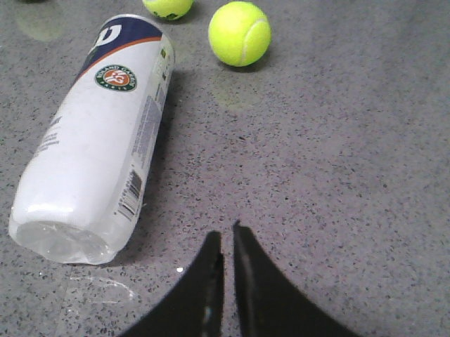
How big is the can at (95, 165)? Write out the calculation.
Physical span ~ 20.9 cm
Edge pixels: (49, 259), (162, 32)
Span in pixels = sqrt((162 - 49)**2 + (259 - 32)**2) = 254 px
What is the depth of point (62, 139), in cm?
21.4
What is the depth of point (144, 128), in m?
0.251
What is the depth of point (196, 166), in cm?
30.0
